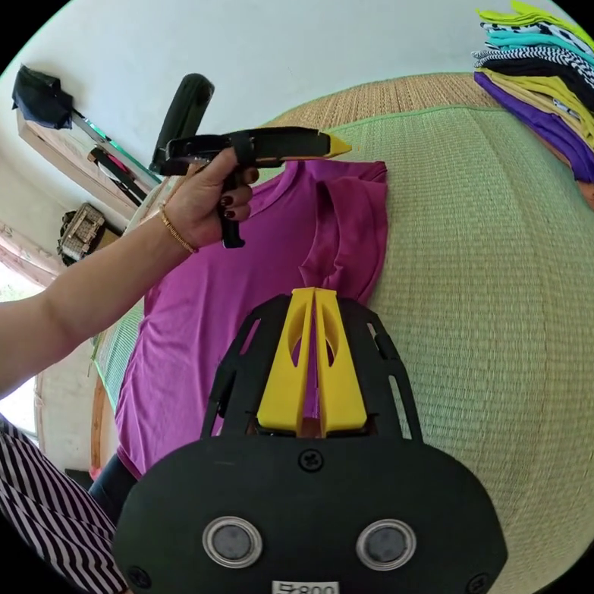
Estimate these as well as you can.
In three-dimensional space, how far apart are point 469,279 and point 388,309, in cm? around 8.5 cm
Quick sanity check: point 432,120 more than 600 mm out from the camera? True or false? false
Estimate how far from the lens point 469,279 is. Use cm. around 15.7 cm
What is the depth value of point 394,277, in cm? around 20.2 cm
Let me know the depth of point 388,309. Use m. around 0.194 m
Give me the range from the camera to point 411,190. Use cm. around 22.7 cm
